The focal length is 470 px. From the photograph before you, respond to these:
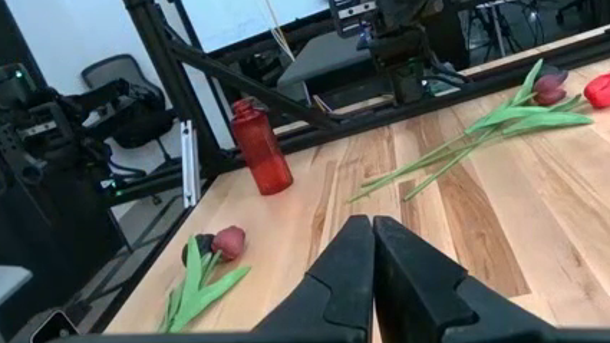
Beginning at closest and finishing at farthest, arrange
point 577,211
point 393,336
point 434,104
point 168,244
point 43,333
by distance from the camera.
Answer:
point 393,336
point 577,211
point 43,333
point 168,244
point 434,104

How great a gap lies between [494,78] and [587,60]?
13.6 cm

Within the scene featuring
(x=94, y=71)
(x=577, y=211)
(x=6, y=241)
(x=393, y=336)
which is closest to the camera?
(x=393, y=336)

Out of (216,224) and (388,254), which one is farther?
(216,224)

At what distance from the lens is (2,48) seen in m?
2.398

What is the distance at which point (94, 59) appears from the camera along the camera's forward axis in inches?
134.87

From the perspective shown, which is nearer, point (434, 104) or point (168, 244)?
point (168, 244)

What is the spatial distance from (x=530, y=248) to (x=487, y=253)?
3.4 centimetres

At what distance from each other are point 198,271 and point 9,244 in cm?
223.5

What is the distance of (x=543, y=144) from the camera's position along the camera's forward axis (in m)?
0.502

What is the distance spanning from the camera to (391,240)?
3.48 inches

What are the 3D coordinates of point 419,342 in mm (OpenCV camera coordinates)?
(17, 25, 68)

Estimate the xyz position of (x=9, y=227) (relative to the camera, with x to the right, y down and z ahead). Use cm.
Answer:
(-140.7, 26.5, 231.2)

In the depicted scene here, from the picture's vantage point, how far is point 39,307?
2379 mm

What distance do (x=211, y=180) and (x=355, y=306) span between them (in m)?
0.775

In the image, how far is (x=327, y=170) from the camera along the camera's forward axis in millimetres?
666

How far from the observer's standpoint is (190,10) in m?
3.389

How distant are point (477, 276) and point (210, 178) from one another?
1.821 feet

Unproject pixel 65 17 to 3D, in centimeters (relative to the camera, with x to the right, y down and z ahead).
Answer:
(-163.9, -105.6, 325.1)

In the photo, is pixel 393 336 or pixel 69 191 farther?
pixel 69 191

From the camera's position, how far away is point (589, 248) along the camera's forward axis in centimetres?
33.4

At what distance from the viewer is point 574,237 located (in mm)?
351

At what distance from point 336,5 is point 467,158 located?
23.7 cm
